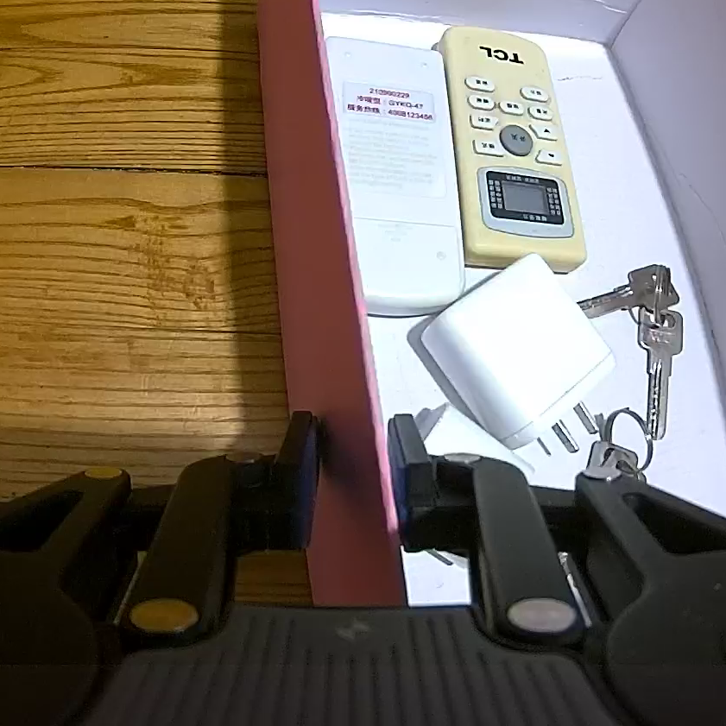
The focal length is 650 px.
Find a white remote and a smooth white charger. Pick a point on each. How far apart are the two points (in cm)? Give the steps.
White remote: pixel (390, 91), depth ≈ 26.1 cm
Smooth white charger: pixel (520, 351), depth ≈ 21.5 cm
Gap across the image ≈ 11.1 cm
Depth gap = 26.1 - 21.5 = 4.6 cm
Total distance = √(gap across the image² + depth gap²) = √(11.1² + 4.6²) = 12.0 cm
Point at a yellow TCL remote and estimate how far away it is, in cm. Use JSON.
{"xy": [520, 207], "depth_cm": 25.3}
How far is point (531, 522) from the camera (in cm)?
7.8
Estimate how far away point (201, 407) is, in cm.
22.3
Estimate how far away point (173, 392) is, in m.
0.22
